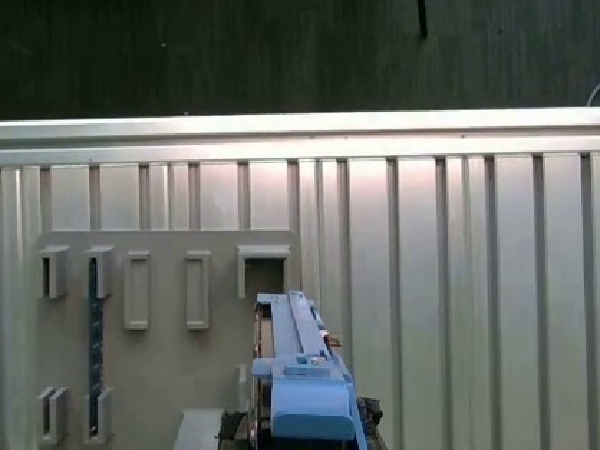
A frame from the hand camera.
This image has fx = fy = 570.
- I'd like the distance from the camera to point (49,394). Answer in a sentence.
- The depth is 16.8 inches.
- Point (115,343) or point (257,62), farther from camera? Tell me briefly.
- Point (257,62), by depth.
- From where the camera stands, is point (238,139) or point (389,6) closer? Answer in a sentence.
- Point (238,139) is nearer.
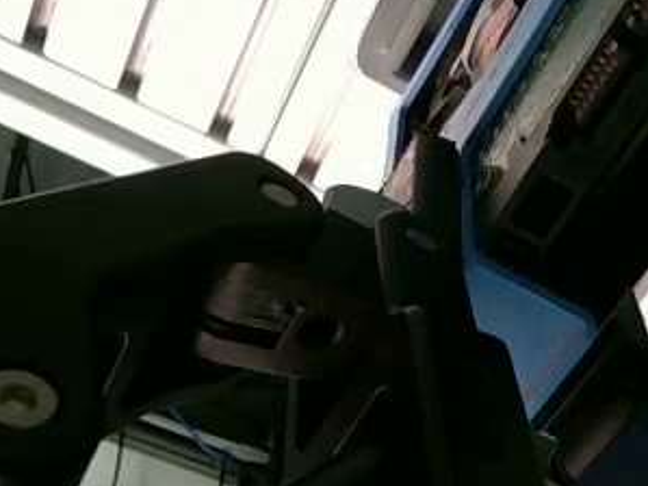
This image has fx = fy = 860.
- I'd like the distance from the camera to point (98,139). Answer in a sentence.
- The depth is 15.1 inches.
- Point (419,291) or point (230,448), farther from camera? Tell me briefly.
- Point (230,448), by depth.
- From where the camera stands, is point (115,129) or point (265,348) closer? Answer in a sentence.
- Point (265,348) is nearer.
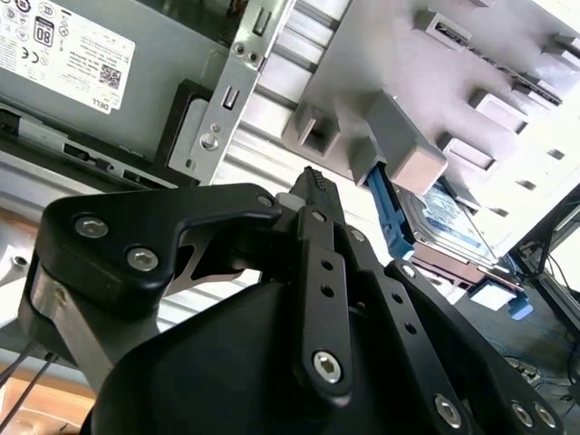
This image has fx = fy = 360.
- I'd like the distance from the camera to point (454,154). Answer in a sentence.
- The depth is 13.7 inches.
- Point (236,394) or point (36,109), farther from camera? Tell me briefly.
- Point (36,109), by depth.
- From where the camera stands, is point (45,189) or point (79,102) closer? Answer in a sentence.
- Point (79,102) is nearer.
